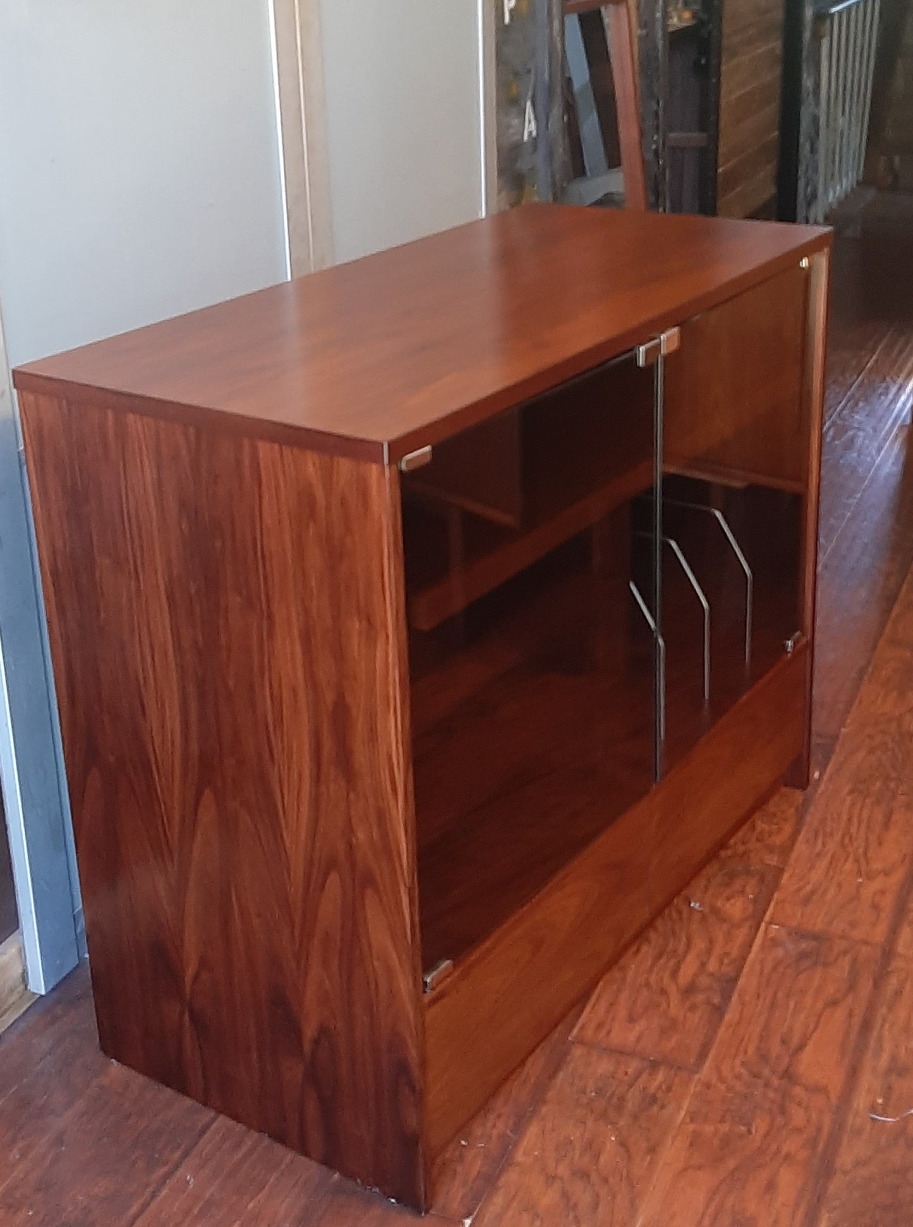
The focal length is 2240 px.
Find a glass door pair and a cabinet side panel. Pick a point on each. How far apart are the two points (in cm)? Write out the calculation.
Glass door pair: at (593, 605), depth ≈ 226.6 cm
Cabinet side panel: at (237, 775), depth ≈ 206.6 cm
Difference across the image ≈ 37.5 cm
Depth difference = 226.6 - 206.6 = 20.0 cm
Distance = √(difference across the image² + depth difference²) = √(37.5² + 20.0²) = 42.5 cm
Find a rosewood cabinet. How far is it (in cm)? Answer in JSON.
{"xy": [421, 648], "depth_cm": 197.5}
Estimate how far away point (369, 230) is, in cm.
279.4
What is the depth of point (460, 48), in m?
2.973
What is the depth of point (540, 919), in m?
2.224
